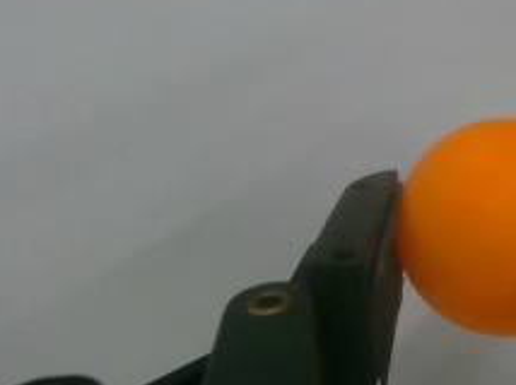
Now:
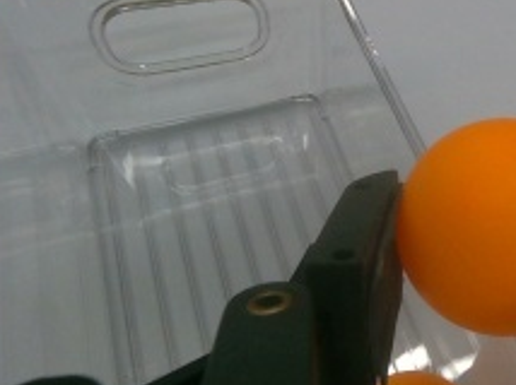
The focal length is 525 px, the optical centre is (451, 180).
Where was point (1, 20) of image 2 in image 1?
out of view
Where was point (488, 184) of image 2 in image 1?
moved
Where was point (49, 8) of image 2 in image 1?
out of view
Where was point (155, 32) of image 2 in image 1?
out of view
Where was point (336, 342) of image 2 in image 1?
on the gripper
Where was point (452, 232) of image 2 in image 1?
moved
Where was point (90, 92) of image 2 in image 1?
out of view
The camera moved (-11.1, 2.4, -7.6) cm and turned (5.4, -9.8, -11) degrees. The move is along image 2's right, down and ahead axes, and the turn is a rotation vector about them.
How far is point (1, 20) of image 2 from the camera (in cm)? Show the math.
Same point in image 1: out of view, so can't triangulate
Depth by eye ≈ 14.8 cm
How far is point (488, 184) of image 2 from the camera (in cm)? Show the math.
Same point in image 1: it moved, so can't triangulate
Depth by eye ≈ 7.2 cm
